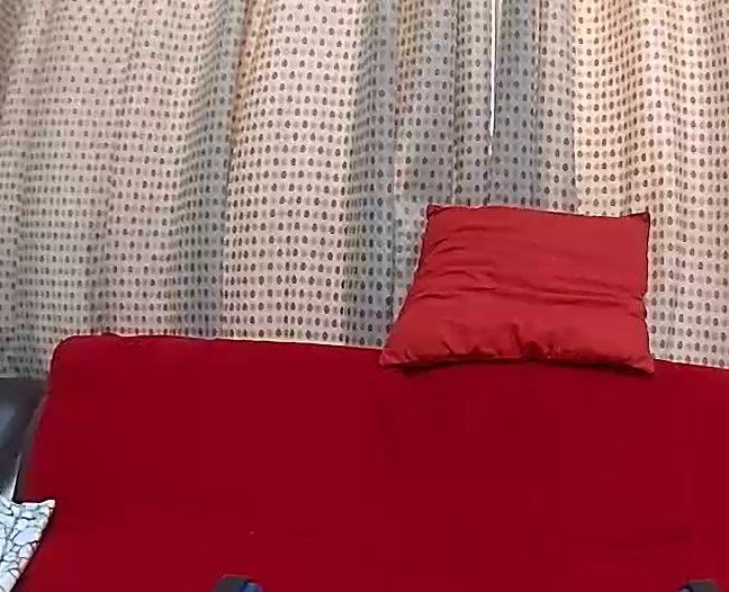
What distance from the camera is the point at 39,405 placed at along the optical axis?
1.168m

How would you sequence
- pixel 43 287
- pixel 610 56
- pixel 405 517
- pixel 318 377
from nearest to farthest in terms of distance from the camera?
pixel 405 517 < pixel 318 377 < pixel 610 56 < pixel 43 287

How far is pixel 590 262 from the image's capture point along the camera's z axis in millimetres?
1109

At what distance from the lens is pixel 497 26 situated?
1.239 meters

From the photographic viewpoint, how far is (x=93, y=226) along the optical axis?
53.26 inches

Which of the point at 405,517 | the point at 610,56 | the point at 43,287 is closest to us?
the point at 405,517

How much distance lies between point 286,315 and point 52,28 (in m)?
0.878

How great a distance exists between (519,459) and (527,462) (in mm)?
11

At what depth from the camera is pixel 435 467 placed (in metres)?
0.917

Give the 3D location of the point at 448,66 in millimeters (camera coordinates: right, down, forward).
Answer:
(145, -430, 1234)

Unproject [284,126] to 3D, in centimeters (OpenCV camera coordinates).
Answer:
(-15.5, -32.0, 127.1)

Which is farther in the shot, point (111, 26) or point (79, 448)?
point (111, 26)

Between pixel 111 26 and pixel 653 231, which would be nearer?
pixel 653 231

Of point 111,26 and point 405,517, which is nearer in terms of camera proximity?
point 405,517

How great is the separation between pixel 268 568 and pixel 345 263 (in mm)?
576

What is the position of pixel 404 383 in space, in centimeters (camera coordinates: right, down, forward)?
(5.8, 12.7, 100.3)

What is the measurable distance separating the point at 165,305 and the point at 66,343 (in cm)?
21.5

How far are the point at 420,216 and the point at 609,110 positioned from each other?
408 millimetres

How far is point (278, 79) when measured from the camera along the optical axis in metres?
1.274

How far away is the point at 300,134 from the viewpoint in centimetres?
126.6

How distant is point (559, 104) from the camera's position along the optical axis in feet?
3.988

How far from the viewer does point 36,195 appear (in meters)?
1.374

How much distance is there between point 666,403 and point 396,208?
1.940ft
